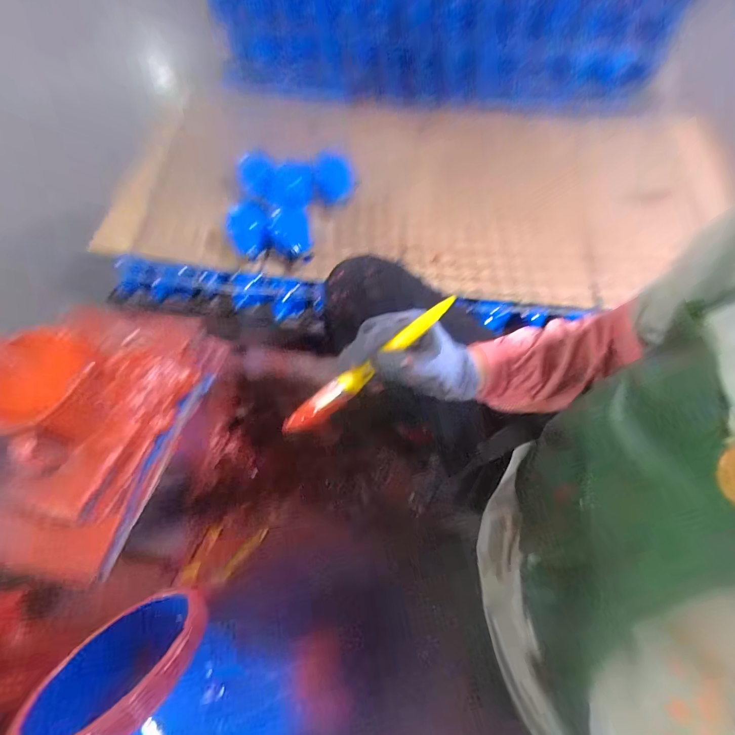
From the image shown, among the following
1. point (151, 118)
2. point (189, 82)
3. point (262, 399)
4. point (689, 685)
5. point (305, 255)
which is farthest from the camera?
point (262, 399)

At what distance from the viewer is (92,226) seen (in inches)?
31.15

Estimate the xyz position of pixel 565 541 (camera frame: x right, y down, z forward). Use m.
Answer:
(0.137, 0.120, 0.265)

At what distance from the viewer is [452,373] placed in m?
0.35

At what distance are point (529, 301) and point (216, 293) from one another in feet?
2.03

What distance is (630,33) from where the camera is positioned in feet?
2.85

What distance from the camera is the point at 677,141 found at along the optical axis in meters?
0.84

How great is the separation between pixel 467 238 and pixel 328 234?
12.09 inches

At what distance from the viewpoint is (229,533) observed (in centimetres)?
74.7

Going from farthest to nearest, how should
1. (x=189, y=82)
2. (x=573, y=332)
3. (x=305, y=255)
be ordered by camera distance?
(x=305, y=255), (x=189, y=82), (x=573, y=332)

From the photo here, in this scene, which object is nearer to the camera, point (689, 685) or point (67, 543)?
point (689, 685)

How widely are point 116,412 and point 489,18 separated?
3.034ft

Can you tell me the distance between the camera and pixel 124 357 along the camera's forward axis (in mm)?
524

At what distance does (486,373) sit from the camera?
0.38 m

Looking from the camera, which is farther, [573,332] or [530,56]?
[530,56]

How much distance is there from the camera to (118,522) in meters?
0.52

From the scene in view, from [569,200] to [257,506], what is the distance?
36.53 inches

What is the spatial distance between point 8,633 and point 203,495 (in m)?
0.30

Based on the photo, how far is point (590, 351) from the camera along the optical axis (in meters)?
0.39

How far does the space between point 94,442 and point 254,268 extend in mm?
420

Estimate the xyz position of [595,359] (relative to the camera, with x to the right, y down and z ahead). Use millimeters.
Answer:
(227, -8, 383)

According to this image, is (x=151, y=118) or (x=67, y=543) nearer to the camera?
(x=67, y=543)

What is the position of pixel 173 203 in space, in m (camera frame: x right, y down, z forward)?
(-0.394, -0.333, 0.778)
